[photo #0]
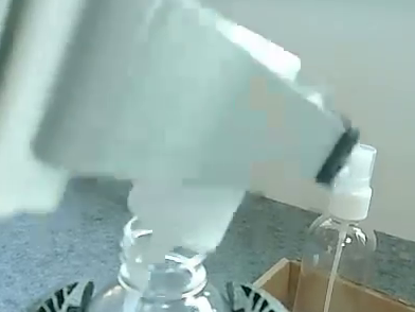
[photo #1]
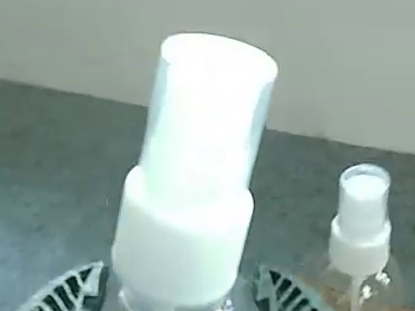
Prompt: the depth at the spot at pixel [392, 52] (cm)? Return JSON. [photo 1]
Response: {"result_cm": 37.3}

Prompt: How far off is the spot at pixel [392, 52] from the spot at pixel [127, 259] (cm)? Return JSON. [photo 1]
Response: {"result_cm": 31.4}

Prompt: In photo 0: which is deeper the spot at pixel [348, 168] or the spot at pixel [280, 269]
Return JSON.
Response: {"result": "spot at pixel [280, 269]"}

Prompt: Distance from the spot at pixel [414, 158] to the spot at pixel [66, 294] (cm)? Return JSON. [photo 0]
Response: {"result_cm": 40.0}

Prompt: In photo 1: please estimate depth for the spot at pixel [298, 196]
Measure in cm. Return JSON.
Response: {"result_cm": 39.6}

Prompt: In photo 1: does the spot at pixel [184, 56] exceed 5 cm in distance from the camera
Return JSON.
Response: {"result": true}

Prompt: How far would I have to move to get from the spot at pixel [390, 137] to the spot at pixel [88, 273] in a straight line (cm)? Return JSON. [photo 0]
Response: {"result_cm": 29.3}

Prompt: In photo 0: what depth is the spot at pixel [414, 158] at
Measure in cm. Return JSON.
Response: {"result_cm": 44.2}

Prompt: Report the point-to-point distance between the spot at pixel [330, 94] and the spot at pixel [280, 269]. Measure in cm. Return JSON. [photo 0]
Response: {"result_cm": 20.4}

